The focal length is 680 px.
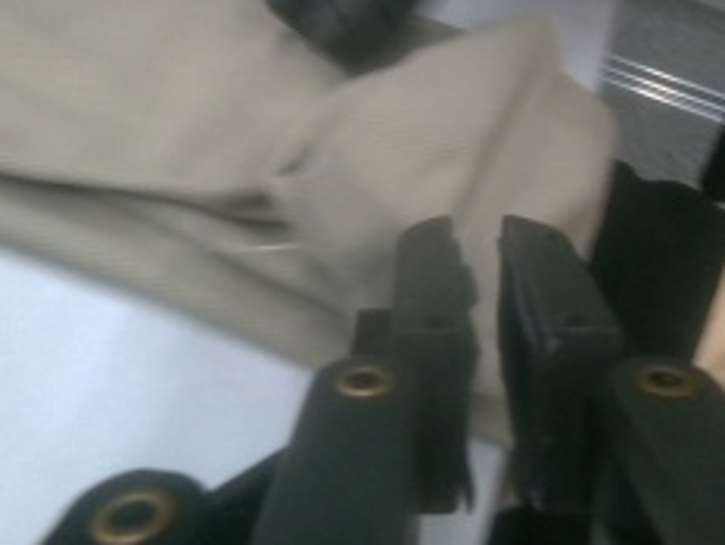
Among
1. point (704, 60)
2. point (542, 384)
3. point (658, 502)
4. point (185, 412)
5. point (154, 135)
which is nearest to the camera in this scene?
point (658, 502)

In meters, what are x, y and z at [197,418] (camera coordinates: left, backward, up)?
(0.031, -0.132, -0.027)

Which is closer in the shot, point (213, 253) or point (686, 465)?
point (686, 465)

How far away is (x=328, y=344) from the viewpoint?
13.0 cm

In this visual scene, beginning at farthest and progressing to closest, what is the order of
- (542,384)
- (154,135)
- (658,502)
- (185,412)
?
(154,135)
(185,412)
(542,384)
(658,502)

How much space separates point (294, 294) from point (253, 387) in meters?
0.020

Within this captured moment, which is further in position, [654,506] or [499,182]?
[499,182]

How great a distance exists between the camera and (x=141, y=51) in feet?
0.580

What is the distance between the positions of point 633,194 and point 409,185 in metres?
0.211

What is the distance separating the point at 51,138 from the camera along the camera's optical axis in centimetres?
15.7

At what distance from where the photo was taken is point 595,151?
15.7 cm

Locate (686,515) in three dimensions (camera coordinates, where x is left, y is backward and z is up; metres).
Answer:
(-0.025, -0.052, -0.019)

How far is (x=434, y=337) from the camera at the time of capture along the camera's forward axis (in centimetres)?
7.9

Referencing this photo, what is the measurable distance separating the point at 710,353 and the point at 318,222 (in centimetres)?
20.2

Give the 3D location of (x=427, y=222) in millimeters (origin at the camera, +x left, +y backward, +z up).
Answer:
(-12, -124, 9)

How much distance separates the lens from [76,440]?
5.02 inches

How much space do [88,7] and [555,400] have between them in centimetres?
16.7

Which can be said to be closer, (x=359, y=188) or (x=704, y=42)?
(x=359, y=188)

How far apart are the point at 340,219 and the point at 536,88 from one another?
0.213 ft

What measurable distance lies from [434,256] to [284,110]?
0.277 feet

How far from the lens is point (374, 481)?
0.056m

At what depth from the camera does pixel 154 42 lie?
7.06 inches

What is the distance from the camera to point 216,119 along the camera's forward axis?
6.54 inches
